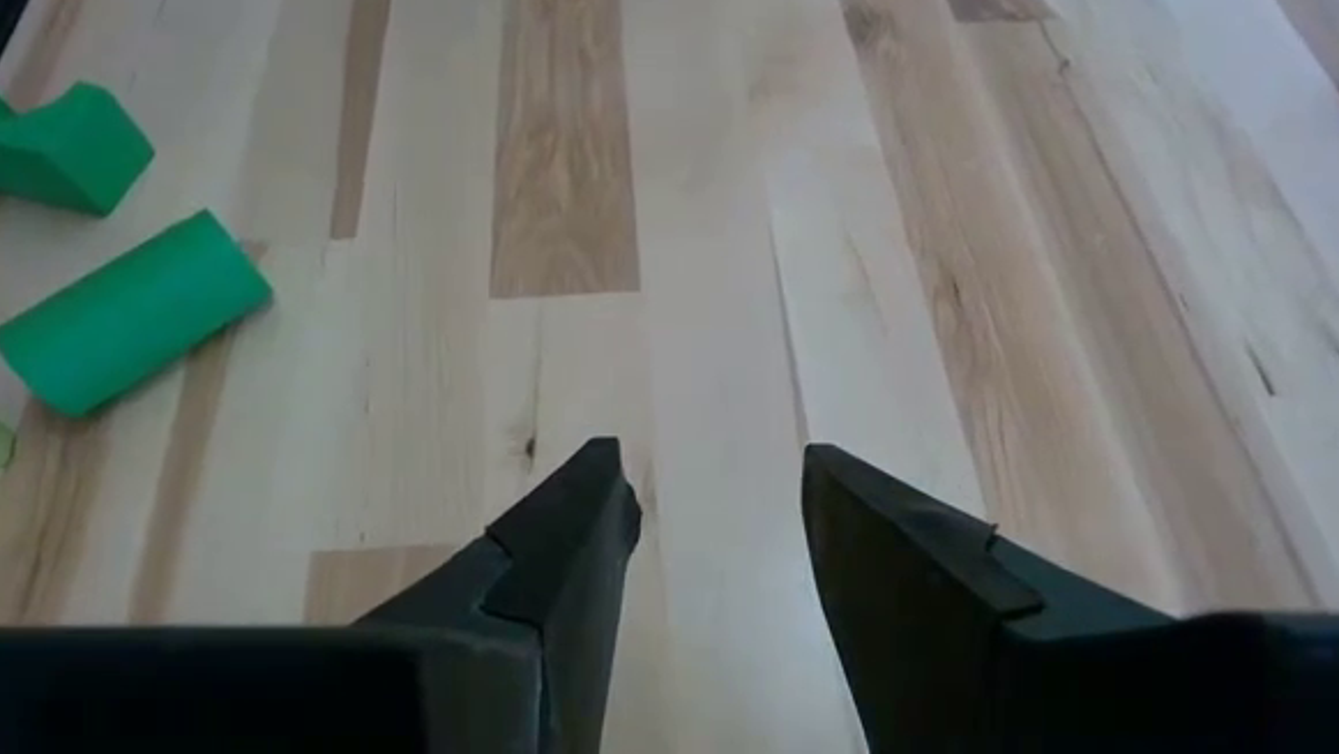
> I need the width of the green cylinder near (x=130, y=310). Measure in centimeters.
Approx. 3.0 cm.
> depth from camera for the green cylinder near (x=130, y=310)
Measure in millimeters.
Approx. 197 mm.
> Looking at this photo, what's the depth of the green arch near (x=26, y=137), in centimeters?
Approx. 21.8 cm.
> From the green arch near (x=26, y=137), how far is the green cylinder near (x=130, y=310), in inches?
Approx. 2.9 in.
